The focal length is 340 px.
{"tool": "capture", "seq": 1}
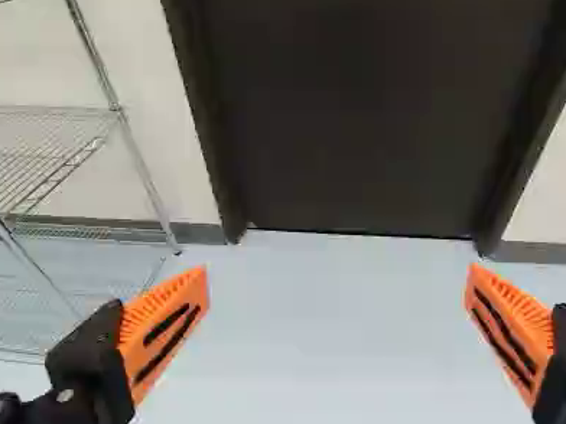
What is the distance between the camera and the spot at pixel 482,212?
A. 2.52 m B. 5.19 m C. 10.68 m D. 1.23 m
D
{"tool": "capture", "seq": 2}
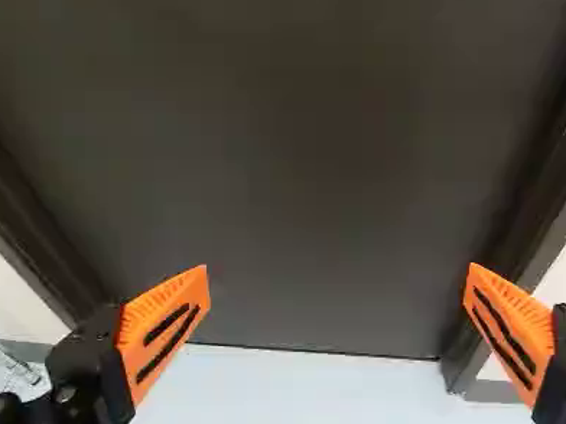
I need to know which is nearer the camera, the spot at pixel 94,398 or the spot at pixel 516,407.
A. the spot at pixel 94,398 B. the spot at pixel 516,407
A
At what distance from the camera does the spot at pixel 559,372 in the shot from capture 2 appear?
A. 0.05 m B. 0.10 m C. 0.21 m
B
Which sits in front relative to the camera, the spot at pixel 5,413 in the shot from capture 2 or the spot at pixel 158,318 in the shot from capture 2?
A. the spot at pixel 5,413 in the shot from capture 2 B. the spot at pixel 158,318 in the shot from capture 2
A
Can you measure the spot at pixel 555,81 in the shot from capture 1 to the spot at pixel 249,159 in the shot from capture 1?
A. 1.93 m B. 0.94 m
B
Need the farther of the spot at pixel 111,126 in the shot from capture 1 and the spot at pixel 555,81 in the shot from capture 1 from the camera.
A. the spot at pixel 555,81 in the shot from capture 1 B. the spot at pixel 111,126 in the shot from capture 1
B
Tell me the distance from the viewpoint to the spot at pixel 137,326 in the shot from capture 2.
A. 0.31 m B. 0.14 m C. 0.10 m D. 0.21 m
B
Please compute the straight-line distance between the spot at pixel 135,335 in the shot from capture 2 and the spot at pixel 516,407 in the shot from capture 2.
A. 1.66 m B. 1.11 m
B
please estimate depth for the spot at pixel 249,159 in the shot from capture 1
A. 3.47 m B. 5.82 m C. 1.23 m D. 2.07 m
C
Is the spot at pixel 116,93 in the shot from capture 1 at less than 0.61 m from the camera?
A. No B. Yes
A
